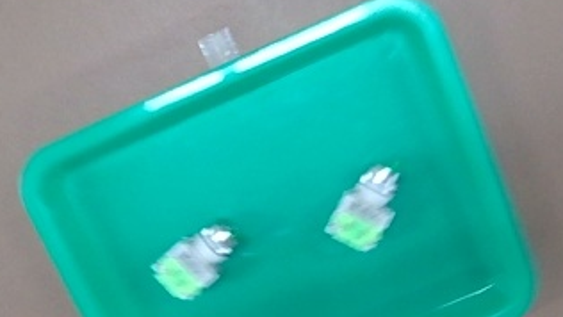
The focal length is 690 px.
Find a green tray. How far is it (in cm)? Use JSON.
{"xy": [255, 145], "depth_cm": 52.9}
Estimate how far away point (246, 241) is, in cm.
54.7
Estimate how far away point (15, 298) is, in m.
0.558
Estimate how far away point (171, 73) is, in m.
0.516
